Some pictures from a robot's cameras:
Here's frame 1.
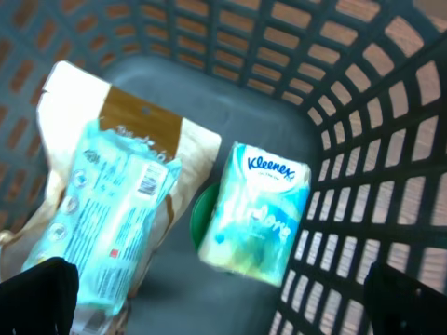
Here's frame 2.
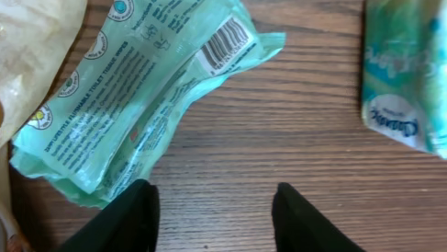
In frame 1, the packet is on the left.
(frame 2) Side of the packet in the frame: right.
